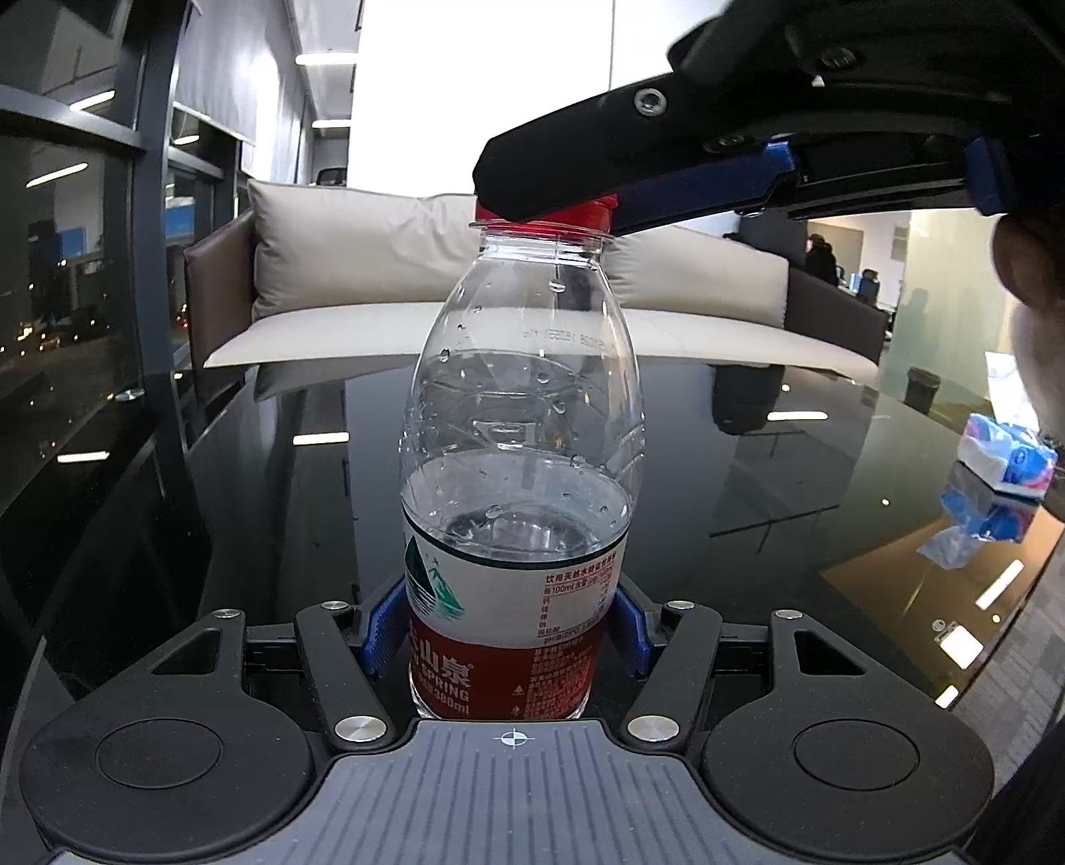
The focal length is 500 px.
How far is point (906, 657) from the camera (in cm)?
18.1
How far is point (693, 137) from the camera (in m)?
0.064
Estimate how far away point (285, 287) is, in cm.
114.5
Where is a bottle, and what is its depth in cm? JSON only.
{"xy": [523, 430], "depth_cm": 9.7}
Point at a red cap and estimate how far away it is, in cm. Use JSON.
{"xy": [593, 214], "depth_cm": 9.0}
